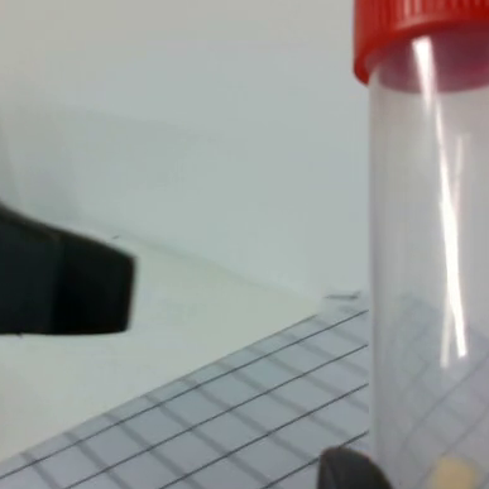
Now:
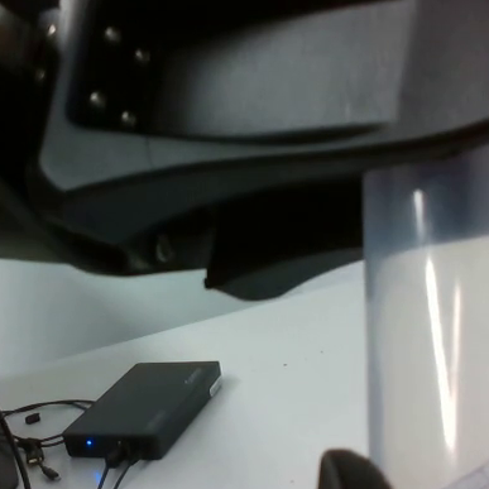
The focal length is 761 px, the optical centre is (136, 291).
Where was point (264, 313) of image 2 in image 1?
out of view
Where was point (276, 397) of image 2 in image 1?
hidden
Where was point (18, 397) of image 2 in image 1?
out of view
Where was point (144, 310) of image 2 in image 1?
out of view
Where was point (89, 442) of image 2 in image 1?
out of view
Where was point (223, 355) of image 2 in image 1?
out of view
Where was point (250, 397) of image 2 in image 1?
out of view
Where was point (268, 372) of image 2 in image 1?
out of view
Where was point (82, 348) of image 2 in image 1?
out of view
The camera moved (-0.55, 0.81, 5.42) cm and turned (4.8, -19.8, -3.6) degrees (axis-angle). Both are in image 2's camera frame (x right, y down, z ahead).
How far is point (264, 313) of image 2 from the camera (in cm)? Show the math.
Match in image 1: out of view, so can't triangulate
Estimated depth ≈ 129.0 cm
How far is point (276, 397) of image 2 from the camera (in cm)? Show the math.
Match in image 1: hidden, so can't triangulate
Estimated depth ≈ 96.5 cm
